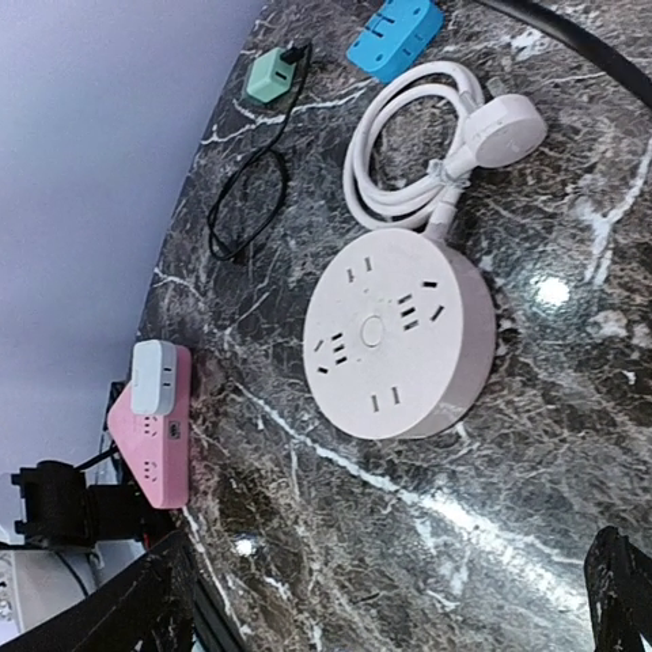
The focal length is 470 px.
Input: Suppose someone nudged the white plug adapter at pixel (155, 359) farther from the gripper. In the camera's view, would it shift left or right?
Output: left
Input: To slide the white plug adapter at pixel (155, 359) toward the centre of the photo, which side of it should you push on, left or right?
Output: left
